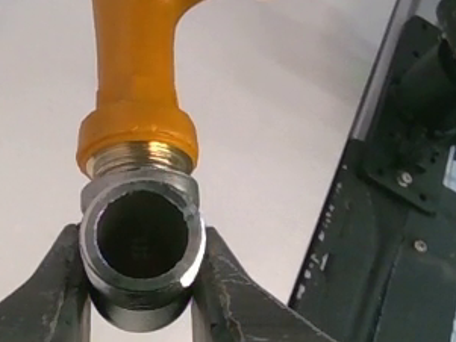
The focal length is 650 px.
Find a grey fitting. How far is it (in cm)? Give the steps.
Location: (141, 242)
Edge pixels: (142, 168), (142, 330)
Apparent size = 330 - 168 = 162 px
Actual size ~ 3.2 cm
Depth = focal length * actual size / apparent size = 650 * 3.2 / 162 = 12.8 cm
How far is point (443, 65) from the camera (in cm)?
49.7
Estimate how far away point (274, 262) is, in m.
0.459
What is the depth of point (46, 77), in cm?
46.8
